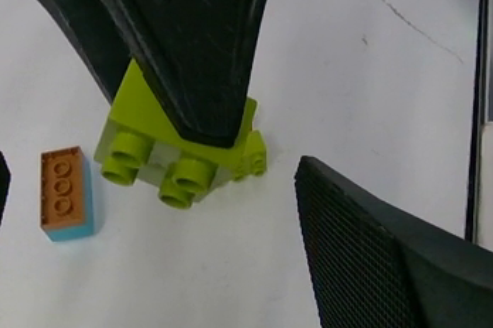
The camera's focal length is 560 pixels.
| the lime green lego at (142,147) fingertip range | 0.024 m |
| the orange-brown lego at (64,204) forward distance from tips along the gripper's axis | 0.122 m |
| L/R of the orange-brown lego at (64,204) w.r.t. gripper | left |
